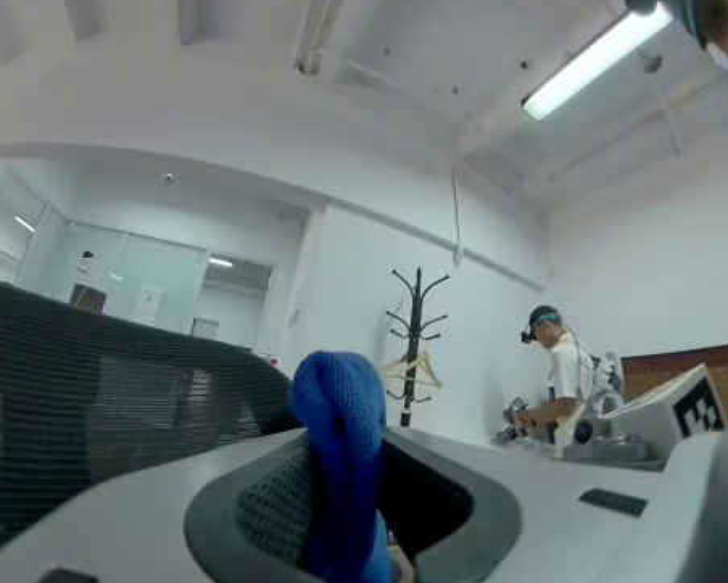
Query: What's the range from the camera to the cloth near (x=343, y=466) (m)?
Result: Estimated at 0.08 m.
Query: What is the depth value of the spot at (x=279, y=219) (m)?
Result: The spot at (x=279, y=219) sits about 3.28 m away.
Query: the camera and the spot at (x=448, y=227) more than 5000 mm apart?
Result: Nope
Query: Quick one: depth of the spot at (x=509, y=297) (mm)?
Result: Estimated at 2010 mm.
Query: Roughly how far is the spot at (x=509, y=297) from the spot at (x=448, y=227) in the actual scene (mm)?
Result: It comes to 852 mm.
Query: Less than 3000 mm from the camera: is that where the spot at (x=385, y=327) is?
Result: Yep
